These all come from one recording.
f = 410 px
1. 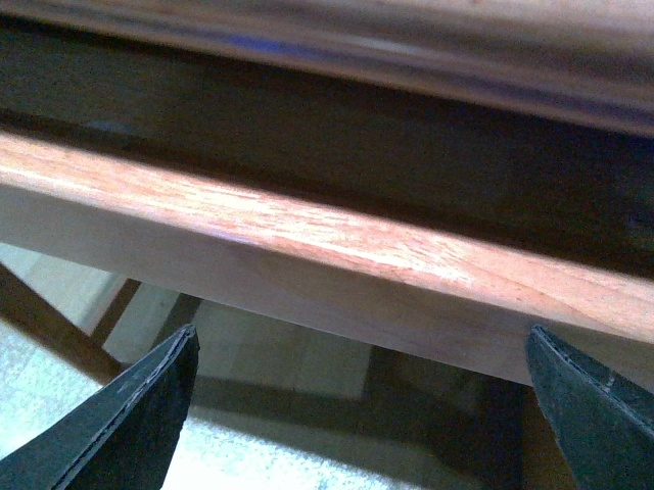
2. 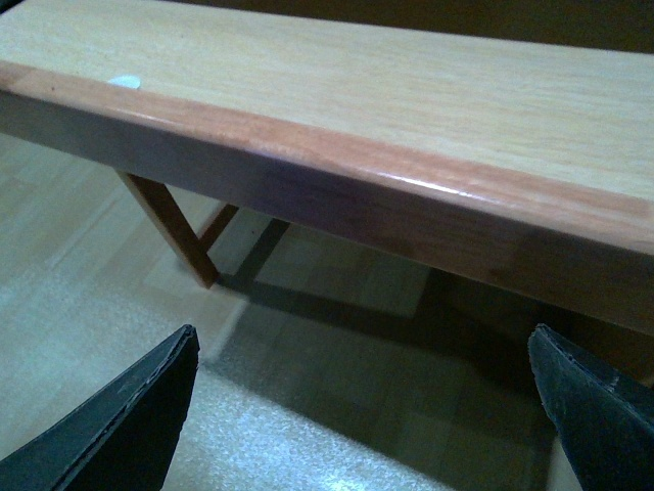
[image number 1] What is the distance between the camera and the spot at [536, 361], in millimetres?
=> 97 millimeters from the camera.
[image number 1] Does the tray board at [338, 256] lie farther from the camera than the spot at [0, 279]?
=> No
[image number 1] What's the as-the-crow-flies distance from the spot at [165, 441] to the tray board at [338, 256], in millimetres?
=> Around 57 millimeters, point to point.
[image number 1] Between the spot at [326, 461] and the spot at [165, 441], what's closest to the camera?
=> The spot at [165, 441] is closer.
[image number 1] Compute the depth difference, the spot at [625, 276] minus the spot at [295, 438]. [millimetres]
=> Around -632 millimeters, I think.
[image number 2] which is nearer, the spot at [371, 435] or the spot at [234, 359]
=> The nearer one is the spot at [371, 435].
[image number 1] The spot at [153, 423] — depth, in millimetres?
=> Close to 79 millimeters.
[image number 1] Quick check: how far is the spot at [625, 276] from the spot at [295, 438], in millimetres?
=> The distance is about 729 millimeters.
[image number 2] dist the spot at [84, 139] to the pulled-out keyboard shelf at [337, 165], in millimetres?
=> Somewhere around 161 millimeters.
